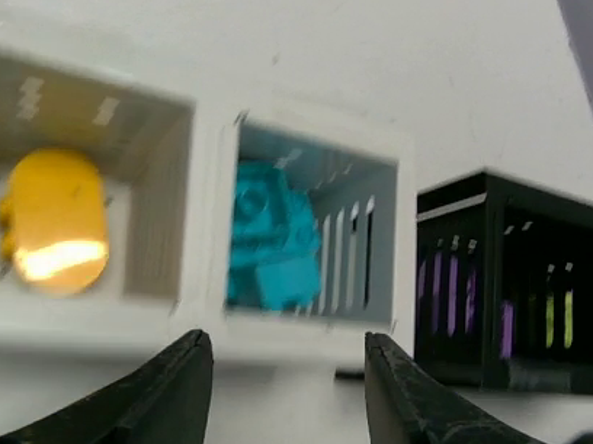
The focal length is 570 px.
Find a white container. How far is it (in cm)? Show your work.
Pixel: (6, 83)
Edge pixels: (137, 355), (175, 58)
Size in pixels = sqrt((175 - 137)^2 + (355 - 58)^2) = 299 px
Physical size ≈ 10.6 cm
Depth = focal length * physical size / size in pixels = 570 * 10.6 / 299 = 20.2 cm
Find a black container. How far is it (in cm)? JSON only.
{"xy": [548, 290], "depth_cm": 33.9}
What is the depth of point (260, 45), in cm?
37.1
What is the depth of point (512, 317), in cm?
35.1
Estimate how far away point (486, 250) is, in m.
0.271
